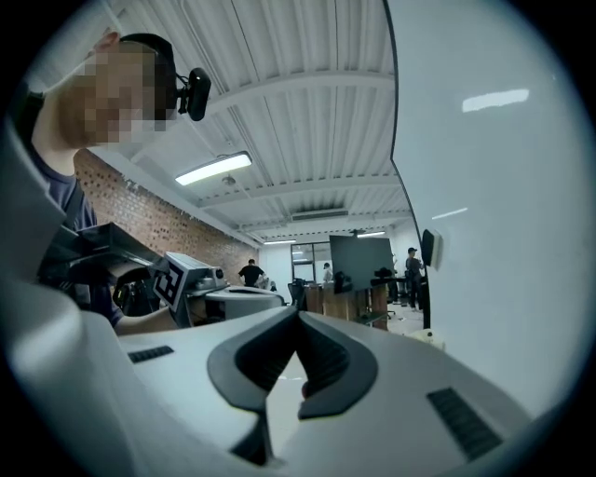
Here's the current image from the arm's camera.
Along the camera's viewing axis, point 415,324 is 202cm out.
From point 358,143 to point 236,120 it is 164cm.
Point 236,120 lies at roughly 128cm from the camera.
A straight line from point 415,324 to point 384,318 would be 105cm long.
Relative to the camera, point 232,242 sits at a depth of 404cm.
